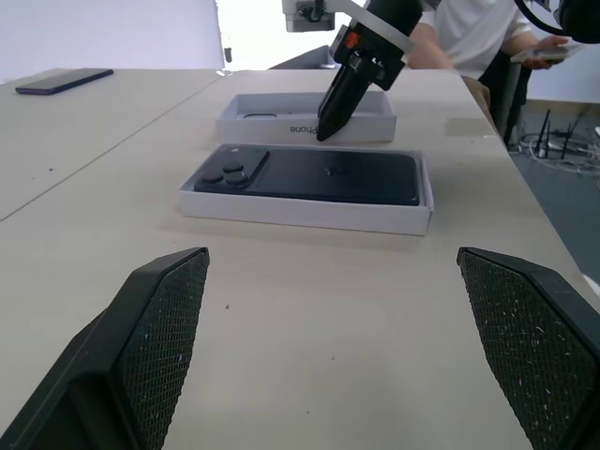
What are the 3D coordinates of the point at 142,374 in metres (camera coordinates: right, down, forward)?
(-0.027, 0.025, 0.063)

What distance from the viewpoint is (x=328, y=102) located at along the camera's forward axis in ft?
1.057

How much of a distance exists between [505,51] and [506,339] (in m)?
1.240

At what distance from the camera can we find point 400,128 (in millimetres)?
387

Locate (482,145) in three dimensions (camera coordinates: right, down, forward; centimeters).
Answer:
(17.3, -7.8, 35.2)

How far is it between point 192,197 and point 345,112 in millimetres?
155

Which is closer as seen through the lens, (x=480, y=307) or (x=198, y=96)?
(x=480, y=307)

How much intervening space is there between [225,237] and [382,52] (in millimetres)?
183

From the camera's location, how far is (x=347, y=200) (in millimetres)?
235

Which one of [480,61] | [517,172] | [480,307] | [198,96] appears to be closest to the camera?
[480,307]

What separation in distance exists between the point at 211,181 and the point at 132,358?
0.207 m

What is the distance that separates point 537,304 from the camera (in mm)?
69

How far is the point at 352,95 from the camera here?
0.310 meters

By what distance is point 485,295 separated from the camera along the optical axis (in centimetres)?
9.0

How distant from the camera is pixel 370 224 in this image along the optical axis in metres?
0.237

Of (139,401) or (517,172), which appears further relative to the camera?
(517,172)

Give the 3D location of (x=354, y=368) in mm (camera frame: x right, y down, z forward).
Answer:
(23, 60, 155)

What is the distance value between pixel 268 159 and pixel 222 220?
64mm

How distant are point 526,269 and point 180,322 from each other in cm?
7.5

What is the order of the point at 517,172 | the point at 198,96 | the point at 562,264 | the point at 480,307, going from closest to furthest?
the point at 480,307 → the point at 562,264 → the point at 517,172 → the point at 198,96

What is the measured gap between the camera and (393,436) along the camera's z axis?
0.129 metres

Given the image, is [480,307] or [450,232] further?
[450,232]

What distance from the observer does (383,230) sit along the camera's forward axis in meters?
0.237
